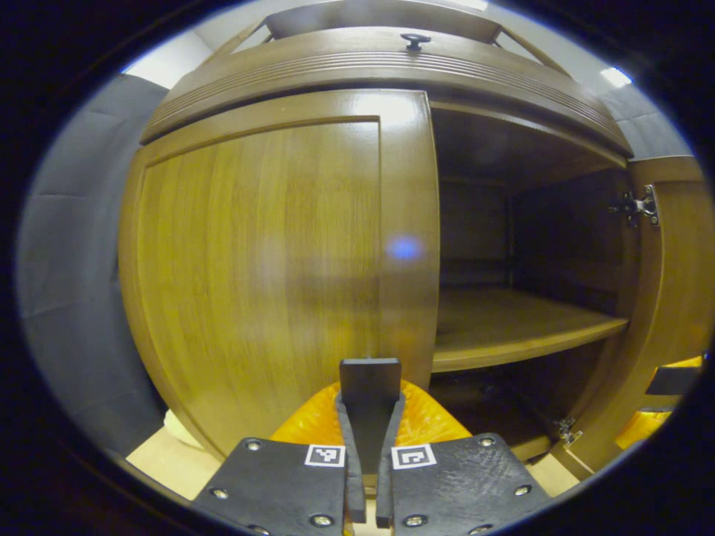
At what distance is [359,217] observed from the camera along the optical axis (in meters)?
0.136

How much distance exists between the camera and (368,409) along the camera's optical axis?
11.0 centimetres

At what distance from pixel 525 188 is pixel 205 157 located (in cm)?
55.0

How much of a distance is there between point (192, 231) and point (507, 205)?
59.5cm

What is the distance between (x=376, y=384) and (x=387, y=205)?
0.369 ft

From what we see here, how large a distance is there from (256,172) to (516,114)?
254 mm

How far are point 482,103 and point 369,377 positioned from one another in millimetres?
286

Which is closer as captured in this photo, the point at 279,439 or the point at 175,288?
the point at 279,439

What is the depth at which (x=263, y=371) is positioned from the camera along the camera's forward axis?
0.154m

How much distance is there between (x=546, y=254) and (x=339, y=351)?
0.443 metres

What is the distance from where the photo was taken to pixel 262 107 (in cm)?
13.2

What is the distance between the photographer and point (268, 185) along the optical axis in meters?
0.139

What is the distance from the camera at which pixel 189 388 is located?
0.162 metres

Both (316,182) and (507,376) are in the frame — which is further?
(507,376)

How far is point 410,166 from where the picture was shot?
13.0cm

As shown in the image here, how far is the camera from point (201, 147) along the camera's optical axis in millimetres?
138

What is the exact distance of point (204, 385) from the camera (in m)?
0.159

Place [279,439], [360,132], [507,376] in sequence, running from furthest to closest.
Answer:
[507,376], [360,132], [279,439]

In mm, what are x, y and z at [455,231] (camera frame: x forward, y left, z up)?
(494, -219, 92)

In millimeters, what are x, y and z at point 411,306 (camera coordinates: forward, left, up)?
(140, -33, -27)

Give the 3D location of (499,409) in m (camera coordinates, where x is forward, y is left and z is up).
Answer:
(0.357, -0.302, -0.351)

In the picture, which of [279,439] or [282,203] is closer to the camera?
[279,439]

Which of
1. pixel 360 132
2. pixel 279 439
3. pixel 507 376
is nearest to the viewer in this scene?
pixel 279 439
